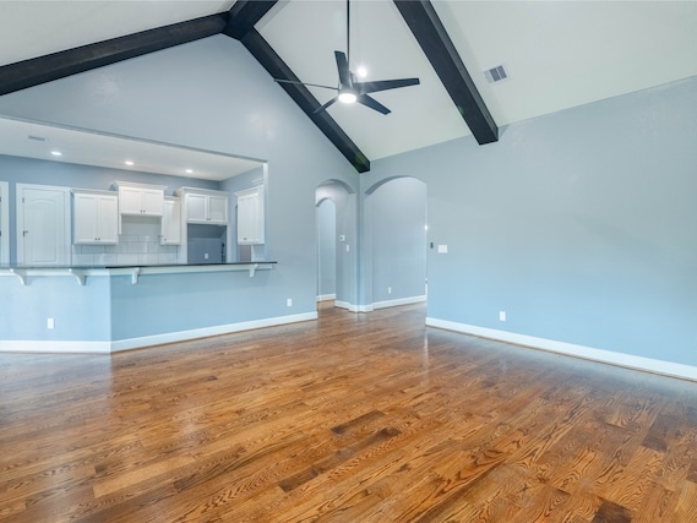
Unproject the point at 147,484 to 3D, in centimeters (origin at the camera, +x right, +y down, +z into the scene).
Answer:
(-103, 115, 180)

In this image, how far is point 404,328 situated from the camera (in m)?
5.17

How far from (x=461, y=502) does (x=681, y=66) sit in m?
4.07

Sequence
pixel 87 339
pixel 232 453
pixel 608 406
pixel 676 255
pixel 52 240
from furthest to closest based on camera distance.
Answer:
pixel 52 240 → pixel 87 339 → pixel 676 255 → pixel 608 406 → pixel 232 453

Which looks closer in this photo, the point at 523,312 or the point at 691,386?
the point at 691,386

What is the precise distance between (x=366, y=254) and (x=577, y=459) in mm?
4807

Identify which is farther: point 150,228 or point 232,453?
point 150,228

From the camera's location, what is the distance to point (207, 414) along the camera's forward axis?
2.56 m

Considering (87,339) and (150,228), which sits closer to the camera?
(87,339)

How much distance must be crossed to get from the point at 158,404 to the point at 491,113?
15.6ft

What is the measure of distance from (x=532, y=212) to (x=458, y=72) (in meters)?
1.86

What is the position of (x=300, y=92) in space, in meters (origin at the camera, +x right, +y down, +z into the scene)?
(-0.72, -2.59, 5.27)

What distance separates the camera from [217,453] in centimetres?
207

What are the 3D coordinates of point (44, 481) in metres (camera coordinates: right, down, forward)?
(-1.57, 1.14, 1.82)

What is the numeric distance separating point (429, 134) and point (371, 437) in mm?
4280

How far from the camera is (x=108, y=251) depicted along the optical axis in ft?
21.1

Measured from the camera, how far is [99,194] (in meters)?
6.08

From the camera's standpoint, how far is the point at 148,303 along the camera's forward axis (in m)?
4.33

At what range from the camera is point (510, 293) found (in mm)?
4406

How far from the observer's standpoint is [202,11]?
13.8 ft

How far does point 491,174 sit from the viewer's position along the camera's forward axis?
4521mm

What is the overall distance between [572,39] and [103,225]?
285 inches

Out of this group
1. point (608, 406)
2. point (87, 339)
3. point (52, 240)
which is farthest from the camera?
point (52, 240)
